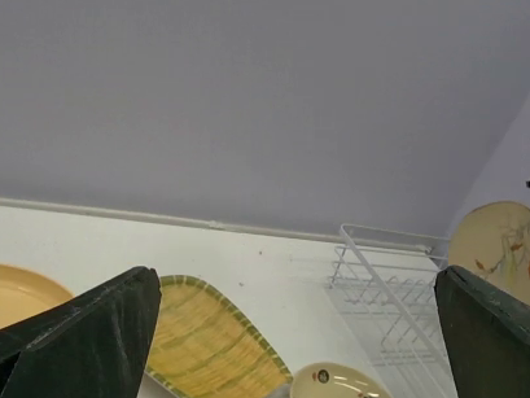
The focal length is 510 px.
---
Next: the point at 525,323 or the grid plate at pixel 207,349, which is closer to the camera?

The point at 525,323.

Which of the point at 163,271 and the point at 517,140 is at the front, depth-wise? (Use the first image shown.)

The point at 163,271.

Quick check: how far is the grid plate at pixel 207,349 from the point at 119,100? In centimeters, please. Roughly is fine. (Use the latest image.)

Around 37 centimeters.

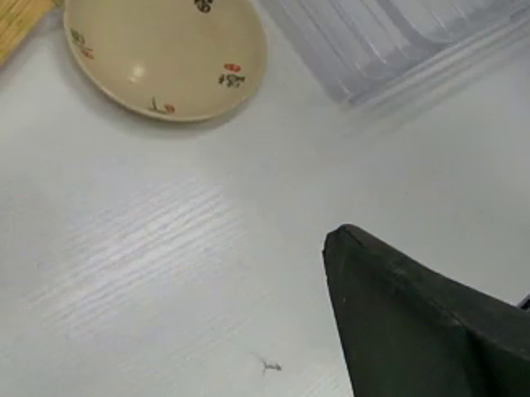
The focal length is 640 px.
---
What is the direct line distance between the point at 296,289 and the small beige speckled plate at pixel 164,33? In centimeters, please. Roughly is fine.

Around 21 centimeters.

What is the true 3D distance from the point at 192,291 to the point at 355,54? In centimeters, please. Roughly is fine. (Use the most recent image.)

Around 25 centimeters.

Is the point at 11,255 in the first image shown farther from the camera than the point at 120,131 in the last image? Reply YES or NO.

YES.

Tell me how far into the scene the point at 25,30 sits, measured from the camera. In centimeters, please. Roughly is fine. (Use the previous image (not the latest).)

Around 66 centimeters.

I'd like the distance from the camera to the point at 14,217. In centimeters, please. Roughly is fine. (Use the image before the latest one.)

Around 72 centimeters.

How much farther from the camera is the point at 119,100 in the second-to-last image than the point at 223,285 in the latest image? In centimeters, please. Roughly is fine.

33 centimeters.

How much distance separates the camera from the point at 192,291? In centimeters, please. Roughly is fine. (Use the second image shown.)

Around 40 centimeters.

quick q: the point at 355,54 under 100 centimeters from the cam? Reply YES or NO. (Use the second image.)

YES.

